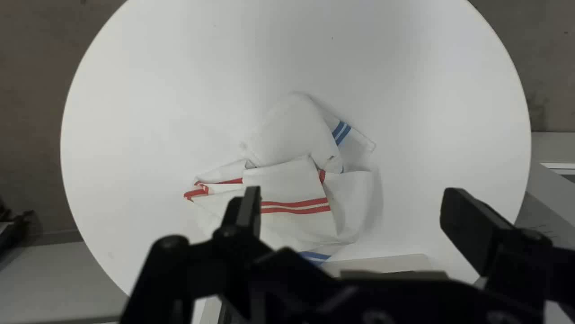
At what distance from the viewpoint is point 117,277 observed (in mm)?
749

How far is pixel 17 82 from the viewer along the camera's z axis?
1.309 meters

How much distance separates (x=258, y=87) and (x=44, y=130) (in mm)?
1262

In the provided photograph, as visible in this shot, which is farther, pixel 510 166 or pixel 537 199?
pixel 537 199

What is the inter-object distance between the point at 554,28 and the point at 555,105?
29.9cm

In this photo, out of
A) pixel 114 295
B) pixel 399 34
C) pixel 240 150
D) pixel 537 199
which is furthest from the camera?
pixel 114 295

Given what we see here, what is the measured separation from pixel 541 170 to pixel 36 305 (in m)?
1.720

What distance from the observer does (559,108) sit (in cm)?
130.5

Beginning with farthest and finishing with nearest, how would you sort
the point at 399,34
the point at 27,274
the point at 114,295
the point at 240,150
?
the point at 27,274 → the point at 114,295 → the point at 240,150 → the point at 399,34

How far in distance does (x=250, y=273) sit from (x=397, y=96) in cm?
54.5

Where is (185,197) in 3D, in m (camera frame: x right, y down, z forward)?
(-0.190, 0.067, 0.618)

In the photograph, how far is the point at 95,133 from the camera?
61.0 centimetres

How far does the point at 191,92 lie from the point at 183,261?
0.519 metres

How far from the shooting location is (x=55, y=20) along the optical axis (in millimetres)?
1216

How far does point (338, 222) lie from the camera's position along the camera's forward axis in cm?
56.4

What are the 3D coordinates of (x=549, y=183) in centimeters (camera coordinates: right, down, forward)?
(73.8, 6.1, 93.0)

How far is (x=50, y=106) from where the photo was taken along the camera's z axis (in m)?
1.338

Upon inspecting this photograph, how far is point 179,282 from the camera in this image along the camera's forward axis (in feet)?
0.301

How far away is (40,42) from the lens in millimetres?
1245

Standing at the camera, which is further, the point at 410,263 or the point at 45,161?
the point at 45,161

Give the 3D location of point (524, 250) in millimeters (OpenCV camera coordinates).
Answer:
(77, 29, 108)

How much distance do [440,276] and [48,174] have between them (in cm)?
159.9
